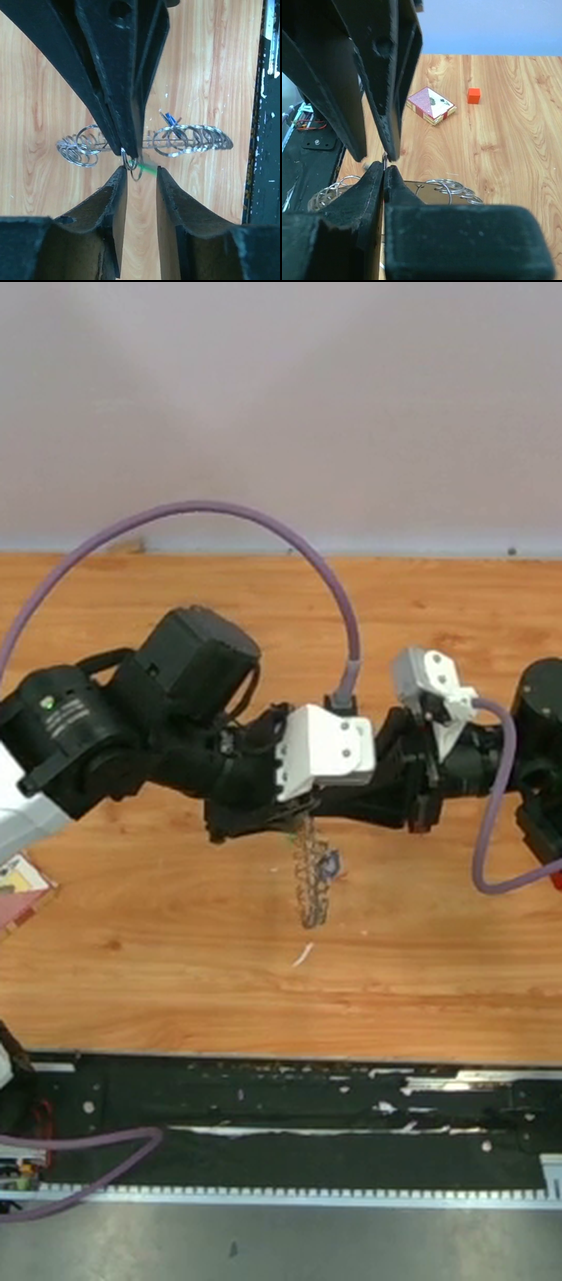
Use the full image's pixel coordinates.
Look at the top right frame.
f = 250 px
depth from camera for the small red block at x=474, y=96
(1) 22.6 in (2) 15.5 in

(1) 22.6 in

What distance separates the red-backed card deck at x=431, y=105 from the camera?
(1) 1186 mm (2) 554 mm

(2) 554 mm

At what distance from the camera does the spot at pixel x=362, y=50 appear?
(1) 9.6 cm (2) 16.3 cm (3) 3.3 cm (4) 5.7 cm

(1) 9.6 cm

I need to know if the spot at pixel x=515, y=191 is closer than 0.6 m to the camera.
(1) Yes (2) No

(1) Yes

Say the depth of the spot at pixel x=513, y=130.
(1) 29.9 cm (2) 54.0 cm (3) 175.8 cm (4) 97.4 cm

(2) 54.0 cm

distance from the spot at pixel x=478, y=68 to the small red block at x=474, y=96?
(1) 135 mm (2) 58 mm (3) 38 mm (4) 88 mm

(1) 135 mm

